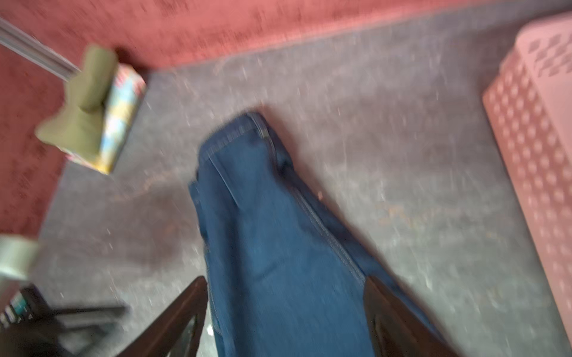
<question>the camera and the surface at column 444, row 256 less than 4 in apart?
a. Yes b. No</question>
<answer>b. No</answer>
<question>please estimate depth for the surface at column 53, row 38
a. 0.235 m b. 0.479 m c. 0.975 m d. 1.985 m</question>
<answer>b. 0.479 m</answer>
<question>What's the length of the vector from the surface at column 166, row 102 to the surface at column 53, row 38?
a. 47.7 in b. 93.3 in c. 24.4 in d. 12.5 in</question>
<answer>d. 12.5 in</answer>
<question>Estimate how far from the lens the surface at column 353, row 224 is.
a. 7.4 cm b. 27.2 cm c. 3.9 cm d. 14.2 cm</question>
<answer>b. 27.2 cm</answer>
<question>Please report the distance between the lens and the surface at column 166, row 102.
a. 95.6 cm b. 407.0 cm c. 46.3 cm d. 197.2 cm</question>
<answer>c. 46.3 cm</answer>
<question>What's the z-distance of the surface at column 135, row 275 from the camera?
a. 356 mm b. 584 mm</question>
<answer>a. 356 mm</answer>
